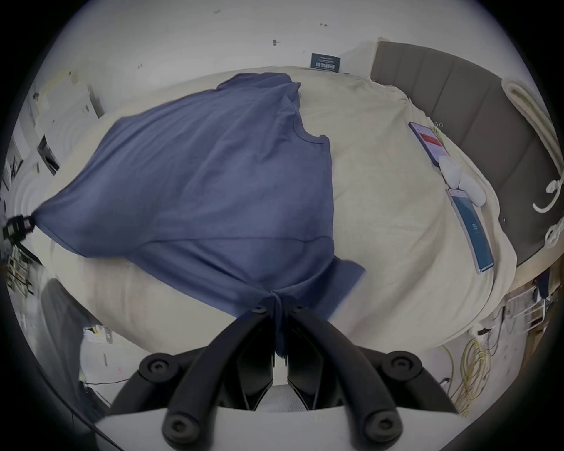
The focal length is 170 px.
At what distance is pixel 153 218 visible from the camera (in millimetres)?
163

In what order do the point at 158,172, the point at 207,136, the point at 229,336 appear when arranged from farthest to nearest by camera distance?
the point at 207,136 > the point at 158,172 > the point at 229,336

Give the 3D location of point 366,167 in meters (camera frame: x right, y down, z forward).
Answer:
(0.113, -0.079, 0.197)

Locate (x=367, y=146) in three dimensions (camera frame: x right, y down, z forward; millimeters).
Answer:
(134, -125, 222)

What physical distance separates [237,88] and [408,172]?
45.7 cm

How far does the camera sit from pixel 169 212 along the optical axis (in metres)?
0.17

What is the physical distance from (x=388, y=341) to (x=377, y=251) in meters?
0.09

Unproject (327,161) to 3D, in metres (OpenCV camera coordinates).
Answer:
(0.058, -0.083, 0.198)

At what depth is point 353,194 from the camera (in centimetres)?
17.5

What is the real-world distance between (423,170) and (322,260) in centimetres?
24.8

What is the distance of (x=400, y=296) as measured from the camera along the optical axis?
4.75 inches

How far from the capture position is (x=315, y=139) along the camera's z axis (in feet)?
0.72

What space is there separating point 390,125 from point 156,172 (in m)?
0.45

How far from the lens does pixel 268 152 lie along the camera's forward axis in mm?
202

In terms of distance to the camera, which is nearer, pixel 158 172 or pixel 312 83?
pixel 158 172

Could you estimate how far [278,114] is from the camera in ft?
0.80

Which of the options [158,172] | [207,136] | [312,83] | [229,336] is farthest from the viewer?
[312,83]

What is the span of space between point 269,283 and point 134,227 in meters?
0.18

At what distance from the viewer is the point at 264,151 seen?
203 mm

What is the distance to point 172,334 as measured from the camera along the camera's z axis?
0.11 metres

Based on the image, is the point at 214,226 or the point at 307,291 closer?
the point at 307,291

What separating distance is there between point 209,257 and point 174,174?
13.8cm

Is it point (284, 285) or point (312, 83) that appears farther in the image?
point (312, 83)
